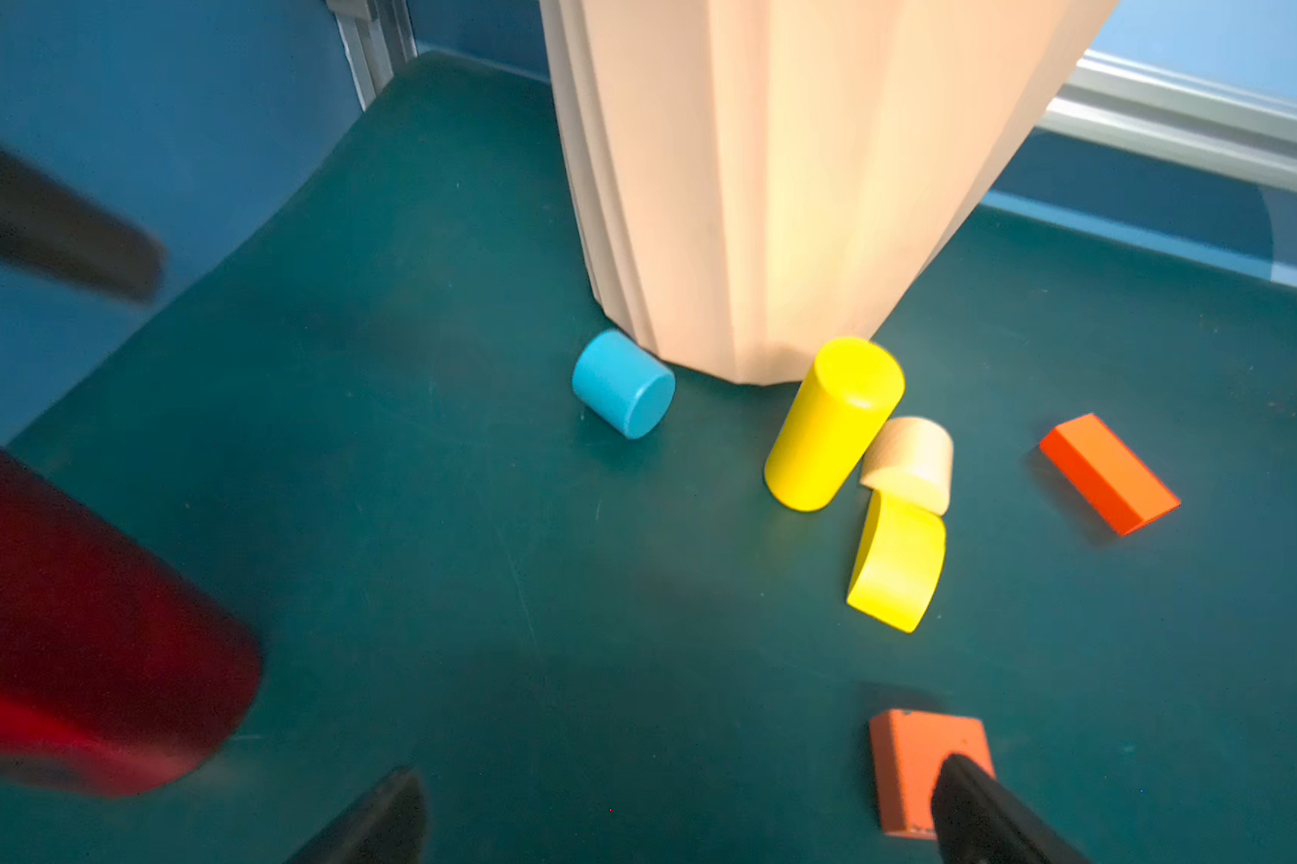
Planning a pinch grasp: is the orange block @ x=1130, y=497 narrower than the 52 mm finger gap?
[A] No
[B] Yes
Answer: B
